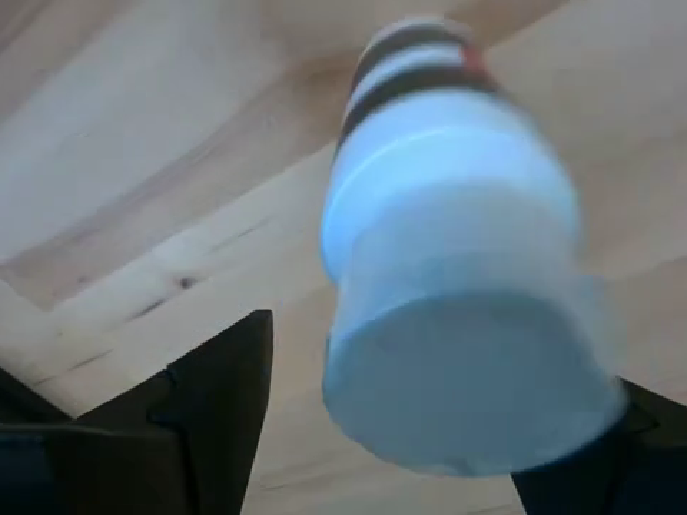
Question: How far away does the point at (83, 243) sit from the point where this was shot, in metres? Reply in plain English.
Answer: From the lens, the point at (83, 243) is about 0.162m away.

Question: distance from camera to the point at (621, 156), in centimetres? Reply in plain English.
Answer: The distance from the camera to the point at (621, 156) is 12.8cm.

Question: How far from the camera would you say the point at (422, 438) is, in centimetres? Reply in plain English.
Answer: The distance from the camera to the point at (422, 438) is 4.6cm.

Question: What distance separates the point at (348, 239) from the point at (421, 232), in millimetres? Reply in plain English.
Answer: The actual distance between the point at (348, 239) and the point at (421, 232) is close to 14mm.

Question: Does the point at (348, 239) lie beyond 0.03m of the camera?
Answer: yes

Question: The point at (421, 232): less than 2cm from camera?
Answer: no

